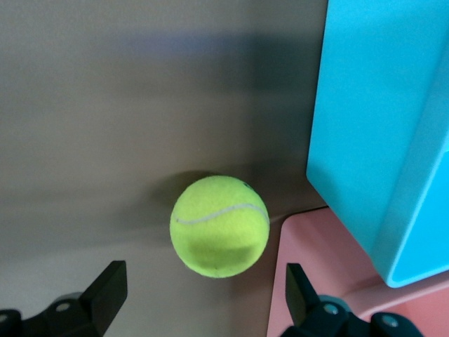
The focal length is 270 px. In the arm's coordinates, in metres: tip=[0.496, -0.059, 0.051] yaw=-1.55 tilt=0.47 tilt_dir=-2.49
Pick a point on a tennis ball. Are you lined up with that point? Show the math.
Tennis ball: pixel (219, 225)
Where the gripper would land: (208, 268)
Offset right in the image ≈ 0.010 m
Offset up in the image ≈ 0.027 m
Image right, in the arm's axes = (cos(yaw), sin(yaw)) = (cos(-1.55), sin(-1.55)) = (0.021, -1.000)
Image up, in the arm's axes = (-sin(yaw), cos(yaw)) = (1.000, 0.021)
Move = offset right * image right + offset up * image up = 0.010 * (0.021, -1.000) + 0.027 * (1.000, 0.021) = (0.027, -0.009) m
Goal = tip + move = (0.496, -0.059) + (0.027, -0.009) = (0.523, -0.068) m
Length of the move = sqrt(0.027^2 + (-0.009)^2) = 0.028 m
Lined up (within 0.02 m)? 0.028 >= 0.02, so no
